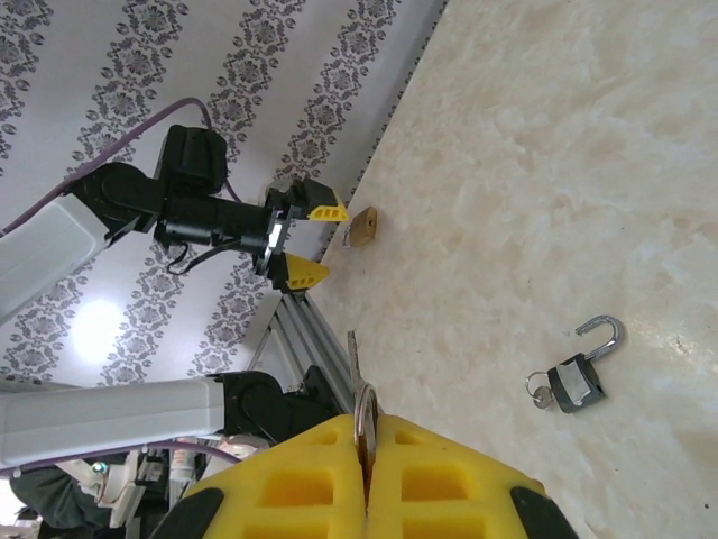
How far is the spot at (581, 421) to the spot at (533, 71)? Use a full sentence. Answer: The actual distance between the spot at (581, 421) and the spot at (533, 71) is close to 0.334 metres.
The spot at (242, 210) is further than the spot at (57, 201) by how much? Use a full sentence. Answer: Behind the spot at (57, 201), at a greater camera distance, sits the spot at (242, 210), by 0.103 metres.
Say which is nearer to the lens: the spot at (581, 421) or the spot at (106, 181). Use a full sentence. Answer: The nearer to the camera, of the spot at (581, 421) and the spot at (106, 181), is the spot at (581, 421).
For this image, is the camera closer to the spot at (582, 300) or not, when compared with the spot at (342, 235)? (Y/N) Answer: Y
Report the point-to-point distance between the spot at (242, 210) and the spot at (57, 201). Use a full sentence. Answer: The segment joining the spot at (242, 210) and the spot at (57, 201) has a length of 0.172 metres.
How far is the spot at (582, 300) from the spot at (106, 181)? Use a full sentence. Answer: Measured in 3D, the distance from the spot at (582, 300) to the spot at (106, 181) is 0.422 metres.
What is the distance between the camera and the spot at (533, 71)? Use a full sentence. Answer: The distance from the camera to the spot at (533, 71) is 0.436 metres.
